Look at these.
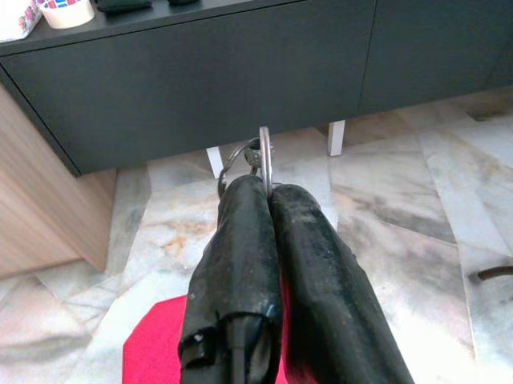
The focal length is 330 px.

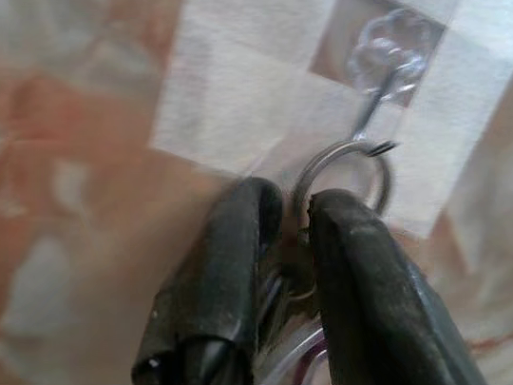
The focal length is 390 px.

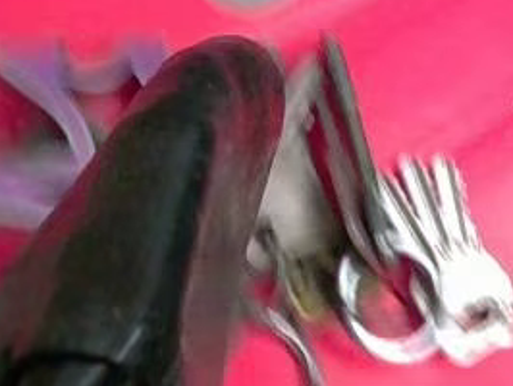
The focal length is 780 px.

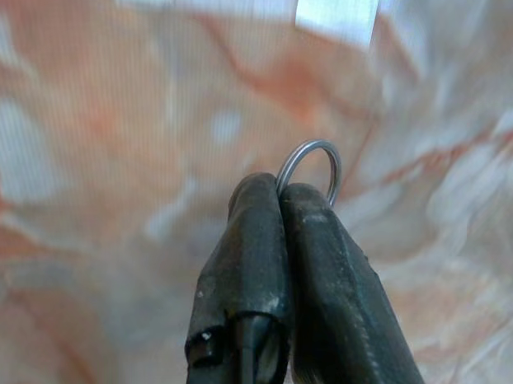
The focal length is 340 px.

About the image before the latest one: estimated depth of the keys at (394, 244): 177 millimetres.
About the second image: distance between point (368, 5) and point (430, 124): 41 millimetres.
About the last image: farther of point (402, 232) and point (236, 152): Point (402, 232).
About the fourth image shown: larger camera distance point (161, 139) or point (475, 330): Point (475, 330).
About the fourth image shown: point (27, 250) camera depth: 117 millimetres.
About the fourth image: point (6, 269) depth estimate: 118 millimetres.
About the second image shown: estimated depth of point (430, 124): 115 millimetres.
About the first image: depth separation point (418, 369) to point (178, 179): 445 millimetres.
